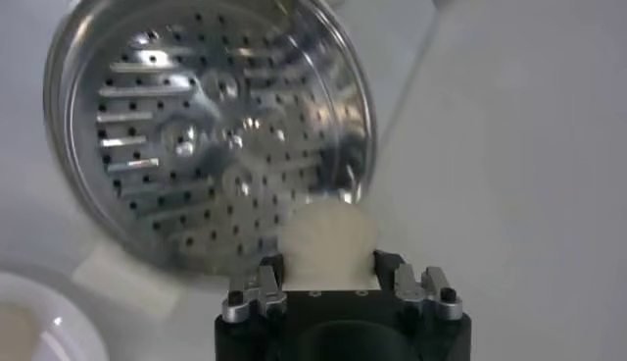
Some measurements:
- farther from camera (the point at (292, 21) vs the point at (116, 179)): The point at (292, 21)
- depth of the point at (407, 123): 62.2cm
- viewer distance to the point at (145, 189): 32.5cm
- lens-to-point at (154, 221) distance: 33.0cm
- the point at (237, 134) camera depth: 37.1cm
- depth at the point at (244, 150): 37.6cm
